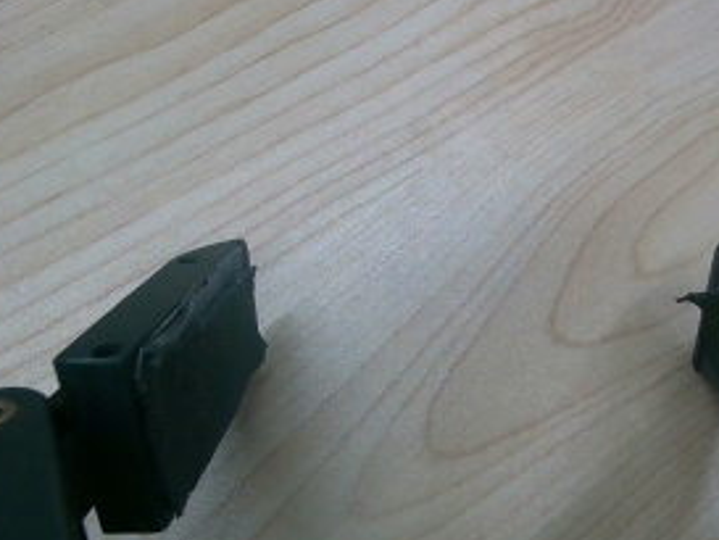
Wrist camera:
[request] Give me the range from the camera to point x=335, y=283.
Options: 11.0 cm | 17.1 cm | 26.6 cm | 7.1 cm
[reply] 11.0 cm
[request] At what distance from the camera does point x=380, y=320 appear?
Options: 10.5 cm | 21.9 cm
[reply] 10.5 cm
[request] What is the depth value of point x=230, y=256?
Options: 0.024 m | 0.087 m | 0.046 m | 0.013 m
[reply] 0.087 m
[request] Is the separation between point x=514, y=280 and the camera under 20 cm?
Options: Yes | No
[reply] Yes
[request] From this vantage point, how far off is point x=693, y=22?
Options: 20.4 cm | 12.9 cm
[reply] 12.9 cm
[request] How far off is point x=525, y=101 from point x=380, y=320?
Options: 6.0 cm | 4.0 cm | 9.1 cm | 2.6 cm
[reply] 6.0 cm
